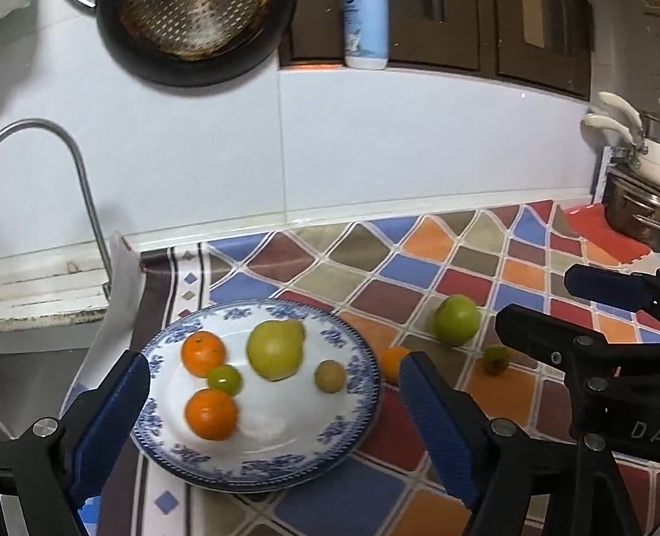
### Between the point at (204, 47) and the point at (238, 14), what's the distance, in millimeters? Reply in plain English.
The 3D distance between the point at (204, 47) and the point at (238, 14) comes to 52 millimetres.

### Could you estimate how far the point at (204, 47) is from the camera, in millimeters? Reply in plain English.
From where the picture was taken, the point at (204, 47) is about 308 millimetres away.

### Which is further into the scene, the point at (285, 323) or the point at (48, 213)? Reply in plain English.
Of the pair the point at (285, 323) and the point at (48, 213), the one farther out is the point at (48, 213).

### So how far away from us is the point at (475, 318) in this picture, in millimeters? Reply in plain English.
From the lens, the point at (475, 318) is about 329 millimetres away.

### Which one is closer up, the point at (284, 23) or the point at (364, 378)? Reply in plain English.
Of the point at (284, 23) and the point at (364, 378), the camera is closer to the point at (364, 378).

